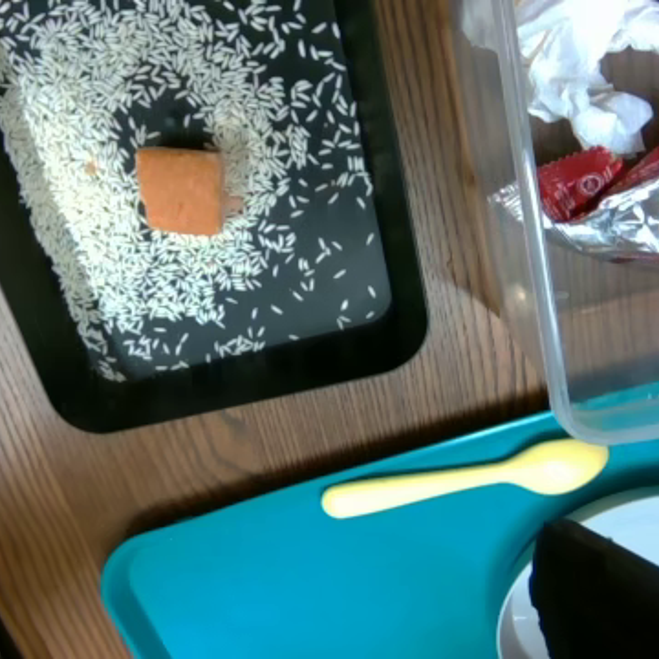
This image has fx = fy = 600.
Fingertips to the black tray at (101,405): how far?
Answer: 23.4 cm.
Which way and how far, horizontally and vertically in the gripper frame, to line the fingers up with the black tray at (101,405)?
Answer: Left: 8.0 cm, down: 10.2 cm.
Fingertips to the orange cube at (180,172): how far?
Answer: 20.1 cm.
